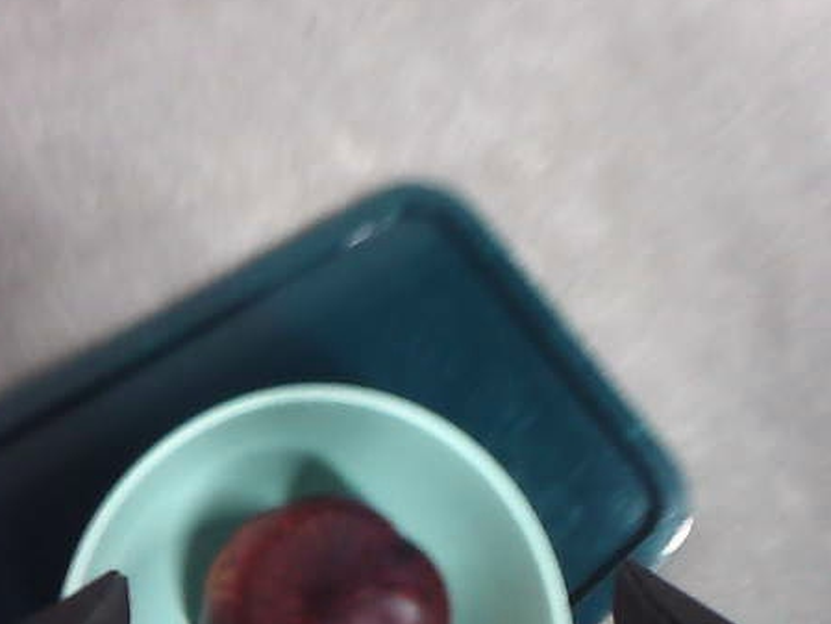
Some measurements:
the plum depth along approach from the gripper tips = 6.6 cm
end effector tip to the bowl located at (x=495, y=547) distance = 10.9 cm
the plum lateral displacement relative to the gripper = 0.3 cm left
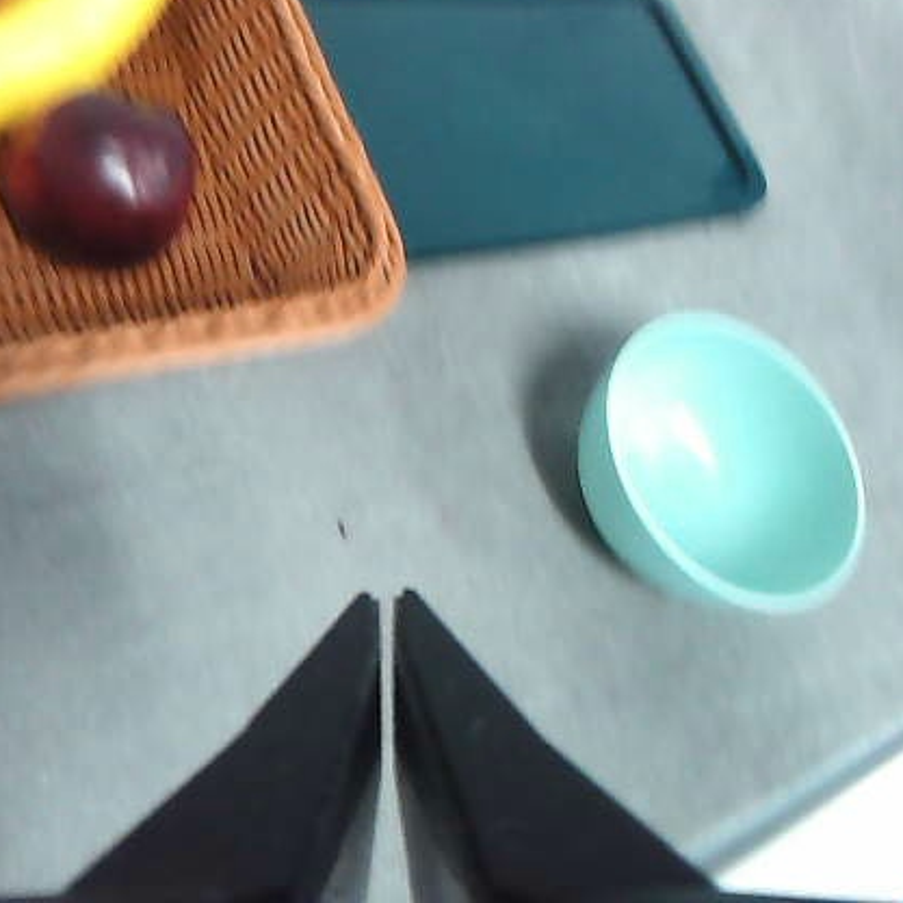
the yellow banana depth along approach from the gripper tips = 25.1 cm
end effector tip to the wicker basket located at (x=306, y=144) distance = 27.5 cm
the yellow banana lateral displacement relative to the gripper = 13.1 cm left
